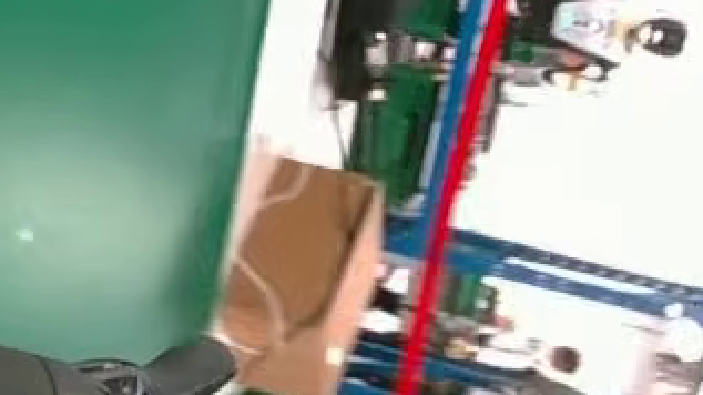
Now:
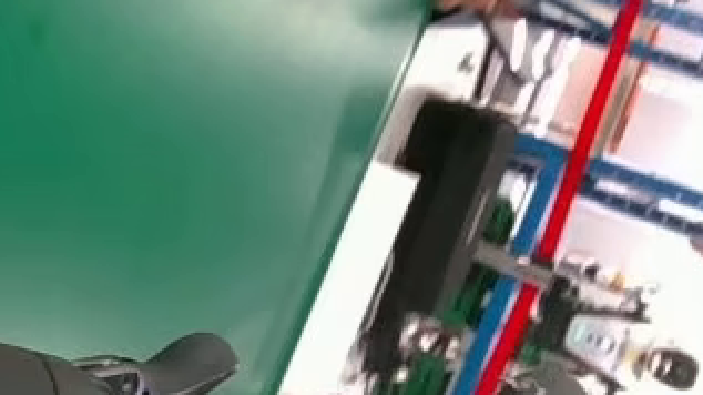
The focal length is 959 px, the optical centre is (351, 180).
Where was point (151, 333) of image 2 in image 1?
[91, 105]
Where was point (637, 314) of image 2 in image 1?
out of view
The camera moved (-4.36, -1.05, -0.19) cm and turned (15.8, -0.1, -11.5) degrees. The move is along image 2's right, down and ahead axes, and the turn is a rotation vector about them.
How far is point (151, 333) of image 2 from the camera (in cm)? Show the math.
In image 1: (91, 105)
Lens distortion: small
With the camera's turn undone = (91, 105) rotated by (-15.8, 0.1, 11.5) degrees = (84, 319)
Shift in x = 84 - 151 = -67 px
Pixels from centre = 84 - 351 = -267 px
Depth = (focal length * move right - pixels from centre * move ahead) / shift = (959 * (-4.36) - (-267) * (-0.19)) / (-67) = (-4181.24 - 50.73) / (-67) = -4231.97 / (-67) = 63.2 cm
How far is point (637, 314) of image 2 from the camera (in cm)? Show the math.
In image 1: out of view, so can't triangulate
Depth: about 366.2 cm
